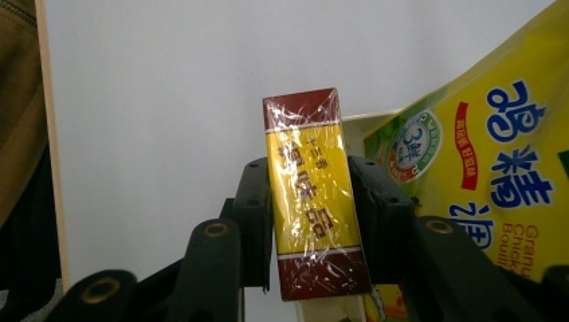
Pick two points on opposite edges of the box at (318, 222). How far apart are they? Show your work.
Physical size ≈ 6.2 cm
Edges: (305, 92), (326, 296)
Size in the image = sqrt((326 - 305)^2 + (296 - 92)^2) = 205 px
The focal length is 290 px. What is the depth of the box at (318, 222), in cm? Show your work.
Distance = focal length * physical size / size in the image = 290 * 6.2 / 205 = 8.8 cm
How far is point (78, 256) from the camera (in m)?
0.21
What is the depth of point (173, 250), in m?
0.22
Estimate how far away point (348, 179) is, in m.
0.09
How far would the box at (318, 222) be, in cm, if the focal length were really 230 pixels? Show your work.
Distance = focal length * physical size / size in the image = 230 * 6.2 / 205 = 7.0 cm
